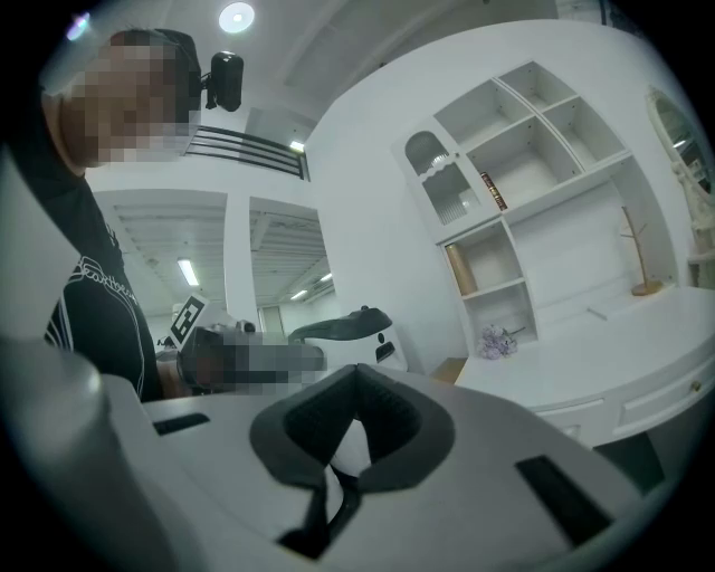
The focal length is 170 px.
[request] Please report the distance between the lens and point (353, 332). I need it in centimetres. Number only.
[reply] 76.3
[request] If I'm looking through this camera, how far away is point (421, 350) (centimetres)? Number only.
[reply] 104.3
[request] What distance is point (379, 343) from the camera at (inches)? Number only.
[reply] 31.9
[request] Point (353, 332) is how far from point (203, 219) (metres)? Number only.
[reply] 2.287
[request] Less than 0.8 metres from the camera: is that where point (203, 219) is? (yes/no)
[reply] no
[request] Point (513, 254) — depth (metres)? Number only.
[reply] 0.633
